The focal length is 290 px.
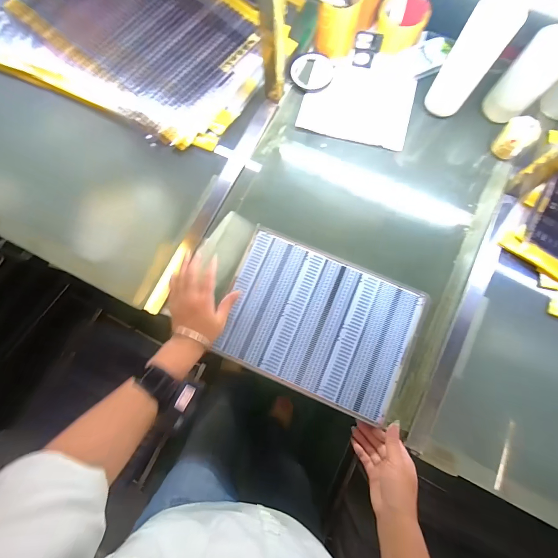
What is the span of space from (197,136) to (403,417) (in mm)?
642

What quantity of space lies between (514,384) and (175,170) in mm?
1361

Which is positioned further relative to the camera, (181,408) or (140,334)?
(140,334)

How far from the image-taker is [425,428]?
0.483 meters

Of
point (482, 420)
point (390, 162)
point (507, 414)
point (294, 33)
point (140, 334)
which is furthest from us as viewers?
point (482, 420)

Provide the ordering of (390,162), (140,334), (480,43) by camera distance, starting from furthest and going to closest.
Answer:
(140,334), (390,162), (480,43)

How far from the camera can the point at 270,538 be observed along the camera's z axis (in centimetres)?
29.4

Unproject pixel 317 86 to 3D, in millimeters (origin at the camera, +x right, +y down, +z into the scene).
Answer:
(80, -402, 610)

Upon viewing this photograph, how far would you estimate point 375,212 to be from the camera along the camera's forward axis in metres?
0.577

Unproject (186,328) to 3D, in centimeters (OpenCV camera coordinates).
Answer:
(-14.5, 7.7, 45.6)

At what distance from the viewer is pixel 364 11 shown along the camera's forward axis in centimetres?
58.2

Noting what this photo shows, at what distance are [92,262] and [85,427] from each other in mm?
324

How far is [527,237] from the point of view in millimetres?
523

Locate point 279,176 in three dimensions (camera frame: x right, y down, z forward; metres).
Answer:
(0.001, -0.205, 0.582)

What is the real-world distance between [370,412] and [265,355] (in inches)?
7.81

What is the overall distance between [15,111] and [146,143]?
33.5 centimetres

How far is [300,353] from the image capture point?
50.8 cm

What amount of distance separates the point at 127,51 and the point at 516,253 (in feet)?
2.829

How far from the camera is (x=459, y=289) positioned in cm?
52.3

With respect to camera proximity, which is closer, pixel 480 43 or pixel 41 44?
pixel 480 43

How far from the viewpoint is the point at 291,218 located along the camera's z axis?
1.896ft

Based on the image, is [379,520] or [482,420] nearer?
[379,520]

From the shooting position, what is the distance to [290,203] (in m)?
0.578
